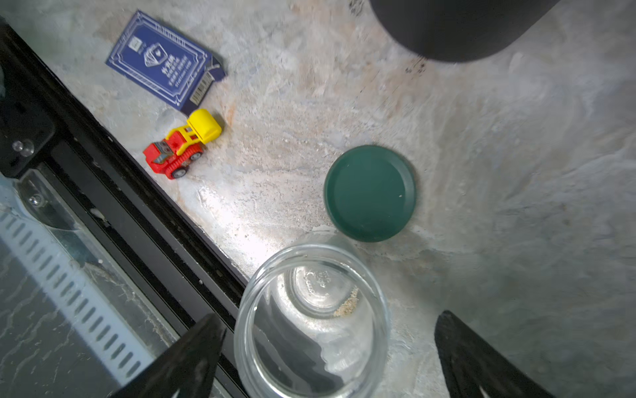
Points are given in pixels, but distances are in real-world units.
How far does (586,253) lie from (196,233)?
14.53 inches

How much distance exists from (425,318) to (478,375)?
0.154 metres

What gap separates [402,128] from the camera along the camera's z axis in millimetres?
219

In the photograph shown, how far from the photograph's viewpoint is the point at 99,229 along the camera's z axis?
8.66 inches

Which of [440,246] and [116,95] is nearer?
[440,246]

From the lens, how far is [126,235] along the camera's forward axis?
8.56 inches

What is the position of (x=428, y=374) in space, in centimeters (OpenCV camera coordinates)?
(9.6, 15.3, 20.5)

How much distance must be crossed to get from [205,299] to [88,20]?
0.307m

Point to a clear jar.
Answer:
[311, 324]

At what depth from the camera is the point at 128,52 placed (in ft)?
0.711

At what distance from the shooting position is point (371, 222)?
7.76 inches

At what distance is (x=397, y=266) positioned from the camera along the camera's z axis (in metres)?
0.212

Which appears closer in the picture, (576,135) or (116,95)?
(576,135)

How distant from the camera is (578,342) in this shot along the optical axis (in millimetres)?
201

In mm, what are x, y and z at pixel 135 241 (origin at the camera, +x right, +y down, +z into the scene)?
(-183, 41, 217)

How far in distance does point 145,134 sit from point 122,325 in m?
0.174

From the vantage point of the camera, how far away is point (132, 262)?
0.218 m
